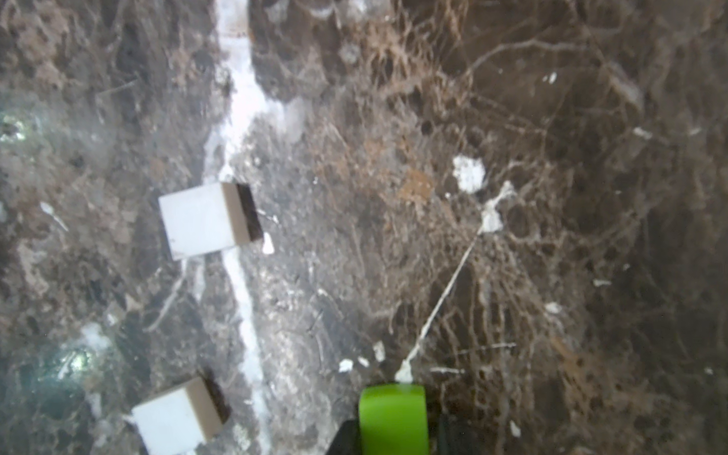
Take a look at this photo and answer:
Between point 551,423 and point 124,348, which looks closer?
point 551,423

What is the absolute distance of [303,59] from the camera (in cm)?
9.3

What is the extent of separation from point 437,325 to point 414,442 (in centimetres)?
2.9

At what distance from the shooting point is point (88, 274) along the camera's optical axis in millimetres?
108

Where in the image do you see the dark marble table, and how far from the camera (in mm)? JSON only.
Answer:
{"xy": [600, 203], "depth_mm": 82}

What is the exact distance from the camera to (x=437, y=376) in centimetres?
9.3

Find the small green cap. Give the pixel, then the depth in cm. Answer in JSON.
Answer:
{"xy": [394, 424], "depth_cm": 8.8}

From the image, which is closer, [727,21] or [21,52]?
[727,21]

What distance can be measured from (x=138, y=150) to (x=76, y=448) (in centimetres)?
8.9

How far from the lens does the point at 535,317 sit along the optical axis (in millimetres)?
87

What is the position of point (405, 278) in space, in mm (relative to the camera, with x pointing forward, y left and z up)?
(92, -12, -13)

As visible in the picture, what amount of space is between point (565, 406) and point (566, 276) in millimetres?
35

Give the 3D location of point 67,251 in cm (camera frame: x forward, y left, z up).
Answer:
(10.9, 8.5, -0.7)

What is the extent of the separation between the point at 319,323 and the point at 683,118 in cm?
10.7

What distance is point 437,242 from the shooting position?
0.090 m

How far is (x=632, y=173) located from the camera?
0.264 ft

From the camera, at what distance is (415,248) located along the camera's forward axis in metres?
0.091

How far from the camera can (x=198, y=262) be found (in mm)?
102
